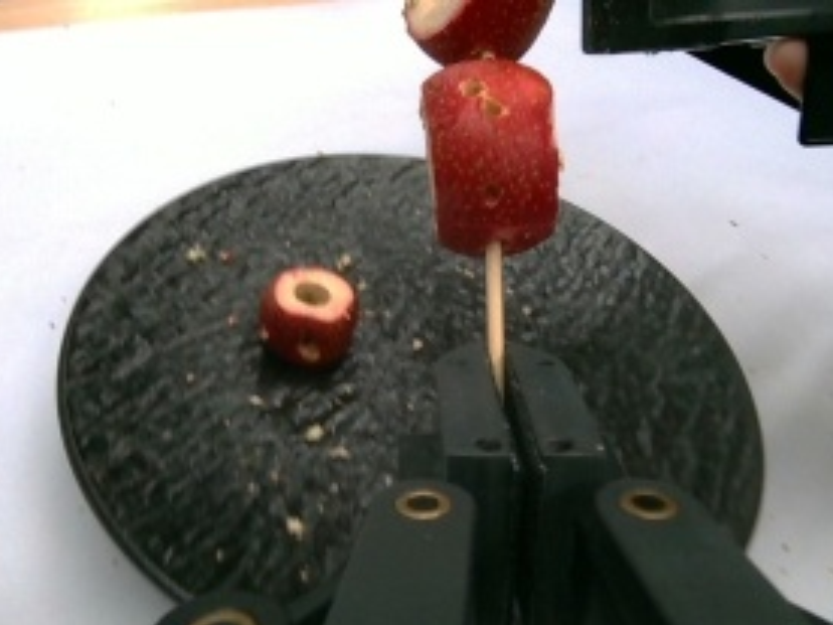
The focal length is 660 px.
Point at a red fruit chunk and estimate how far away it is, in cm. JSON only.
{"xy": [484, 98], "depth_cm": 8.4}
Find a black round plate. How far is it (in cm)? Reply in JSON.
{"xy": [230, 451], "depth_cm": 17.3}
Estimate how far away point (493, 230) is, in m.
0.088
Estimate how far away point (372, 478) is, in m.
0.179
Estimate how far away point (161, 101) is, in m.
0.312
